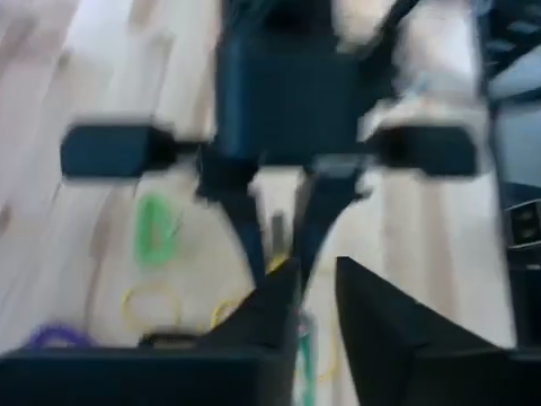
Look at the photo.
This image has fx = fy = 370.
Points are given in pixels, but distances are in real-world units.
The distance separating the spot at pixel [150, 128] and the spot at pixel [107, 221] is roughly 15 cm.
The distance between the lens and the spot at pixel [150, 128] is 16 cm.
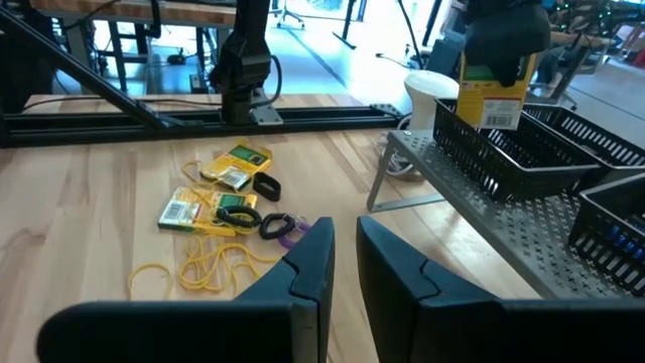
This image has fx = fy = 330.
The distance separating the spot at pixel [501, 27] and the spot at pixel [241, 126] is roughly 45 cm.
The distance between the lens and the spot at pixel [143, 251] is 38 cm.
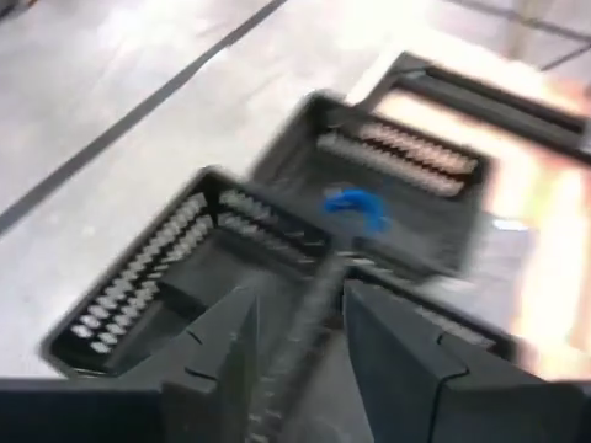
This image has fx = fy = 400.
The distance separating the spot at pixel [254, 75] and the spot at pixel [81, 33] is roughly 102 cm.
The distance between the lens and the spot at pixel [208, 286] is 28 cm.
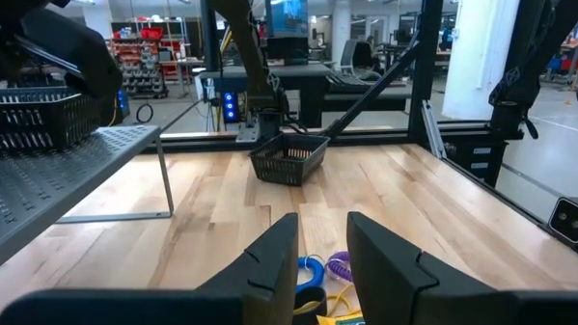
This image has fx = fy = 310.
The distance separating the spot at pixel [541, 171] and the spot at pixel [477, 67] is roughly 150 cm.
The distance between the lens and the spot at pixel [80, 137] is 36 cm.
